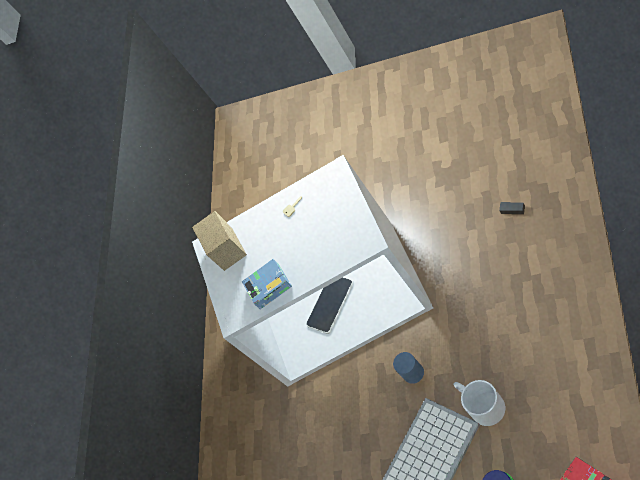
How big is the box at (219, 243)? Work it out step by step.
True size ≈ 11.3 cm
Edges: (203, 219), (234, 263)
Size in the image = √((234 - 203)² + (263 - 219)²) = 54 px
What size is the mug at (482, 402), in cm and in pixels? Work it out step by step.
True size ≈ 9.4 cm
Edges: (469, 384), (497, 422)
Size in the image = √((497 - 469)² + (422 - 384)²) = 47 px
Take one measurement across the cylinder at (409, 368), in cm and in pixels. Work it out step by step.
True size ≈ 7.4 cm
Edges: (397, 356), (420, 379)
Size in the image = √((420 - 397)² + (379 - 356)²) = 33 px
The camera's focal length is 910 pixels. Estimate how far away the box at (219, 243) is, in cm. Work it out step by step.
Depth = focal length × true size / size in the image = 910 × 11.3 / 54 = 190.4 cm
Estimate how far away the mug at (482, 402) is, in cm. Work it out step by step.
Depth = focal length × true size / size in the image = 910 × 9.4 / 47 = 182.0 cm
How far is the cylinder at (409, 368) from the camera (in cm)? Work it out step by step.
Depth = focal length × true size / size in the image = 910 × 7.4 / 33 = 204.1 cm
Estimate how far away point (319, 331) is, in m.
2.108
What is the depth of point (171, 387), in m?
2.052
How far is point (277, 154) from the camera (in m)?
2.425
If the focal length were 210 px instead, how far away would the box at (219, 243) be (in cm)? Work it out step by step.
Depth = focal length × true size / size in the image = 210 × 11.3 / 54 = 43.9 cm
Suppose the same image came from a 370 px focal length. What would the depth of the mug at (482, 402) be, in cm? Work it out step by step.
Depth = focal length × true size / size in the image = 370 × 9.4 / 47 = 74.0 cm
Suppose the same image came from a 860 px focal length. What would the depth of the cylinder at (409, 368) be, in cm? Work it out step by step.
Depth = focal length × true size / size in the image = 860 × 7.4 / 33 = 192.8 cm
